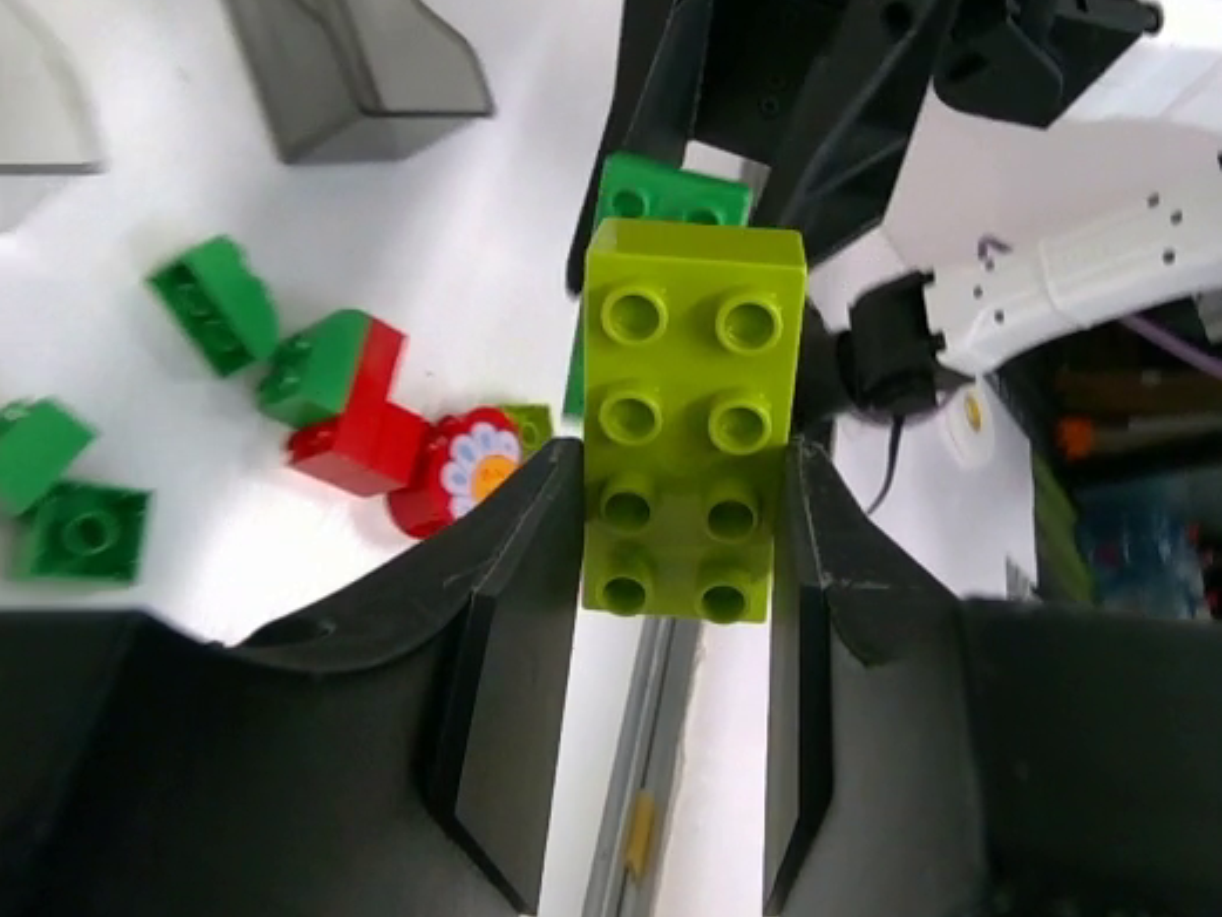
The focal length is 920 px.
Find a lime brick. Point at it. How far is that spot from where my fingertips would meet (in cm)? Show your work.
Where the fingertips would meet: pixel (654, 468), depth ≈ 14.9 cm
Lime brick: pixel (688, 303), depth ≈ 12.9 cm
Forward = object depth - fingertip depth = 12.9 - 14.9 = -2.0 cm
Right of the fingertips ≈ 0.6 cm
Down from the fingertips ≈ -2.5 cm
Total distance = √(forward² + right² + down²) = √((-2.0)² + 0.6² + (-2.5)²) = 3.3 cm
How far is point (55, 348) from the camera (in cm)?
31.5
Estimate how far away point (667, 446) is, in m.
0.140
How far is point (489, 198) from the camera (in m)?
0.508
